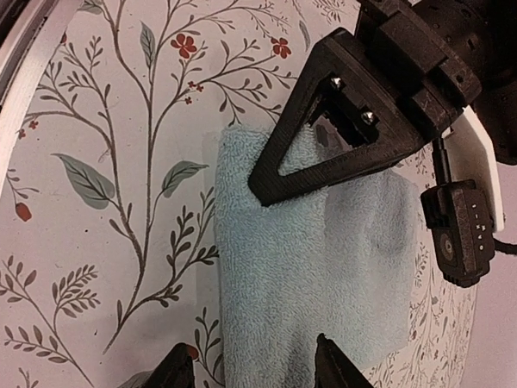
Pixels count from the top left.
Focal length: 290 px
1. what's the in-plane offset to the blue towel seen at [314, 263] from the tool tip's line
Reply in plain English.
Needs 1.2 inches to the right and 0.2 inches up to point at the blue towel seen at [314, 263].
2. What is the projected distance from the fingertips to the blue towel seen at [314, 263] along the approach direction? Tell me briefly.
Estimated 1.9 inches.
